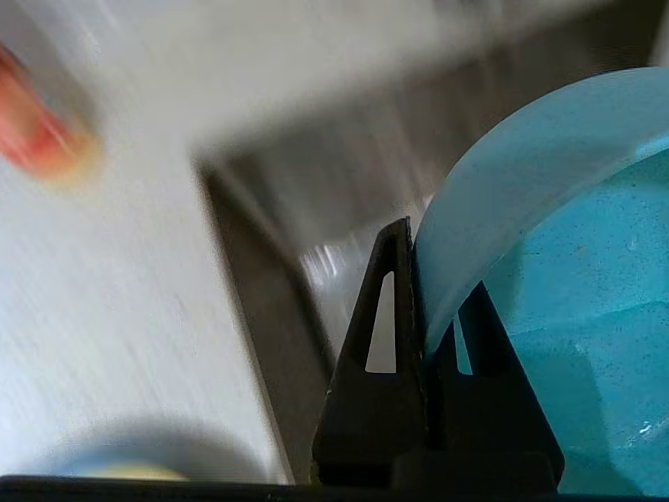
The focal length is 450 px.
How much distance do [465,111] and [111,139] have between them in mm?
310

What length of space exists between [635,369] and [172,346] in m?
0.25

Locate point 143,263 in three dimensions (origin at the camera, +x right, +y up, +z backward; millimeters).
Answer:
(-128, -8, -316)

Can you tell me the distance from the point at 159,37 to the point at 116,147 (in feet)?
0.41

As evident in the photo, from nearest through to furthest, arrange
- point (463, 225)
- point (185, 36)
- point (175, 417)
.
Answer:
point (463, 225) → point (175, 417) → point (185, 36)

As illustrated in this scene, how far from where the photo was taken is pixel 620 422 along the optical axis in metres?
0.13

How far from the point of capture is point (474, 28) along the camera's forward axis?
1.215ft

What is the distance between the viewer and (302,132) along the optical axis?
388 mm

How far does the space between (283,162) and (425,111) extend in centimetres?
13.6

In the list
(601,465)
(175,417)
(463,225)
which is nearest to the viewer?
(463,225)

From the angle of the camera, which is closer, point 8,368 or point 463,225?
point 463,225

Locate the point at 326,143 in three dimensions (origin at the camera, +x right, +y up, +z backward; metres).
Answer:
(-0.006, 0.095, -0.404)

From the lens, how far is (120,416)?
0.946ft

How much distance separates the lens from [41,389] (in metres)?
0.29

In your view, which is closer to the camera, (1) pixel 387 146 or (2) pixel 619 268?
(2) pixel 619 268

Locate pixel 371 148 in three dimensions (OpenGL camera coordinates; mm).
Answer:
(36, 96, -422)

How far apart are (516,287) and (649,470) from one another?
6.4 cm

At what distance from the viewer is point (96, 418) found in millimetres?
287

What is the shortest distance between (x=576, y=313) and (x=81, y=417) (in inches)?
11.27

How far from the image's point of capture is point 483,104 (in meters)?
0.42

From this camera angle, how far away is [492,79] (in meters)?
0.41

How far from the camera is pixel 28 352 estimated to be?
30.3 centimetres

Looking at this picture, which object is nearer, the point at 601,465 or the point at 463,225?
the point at 463,225
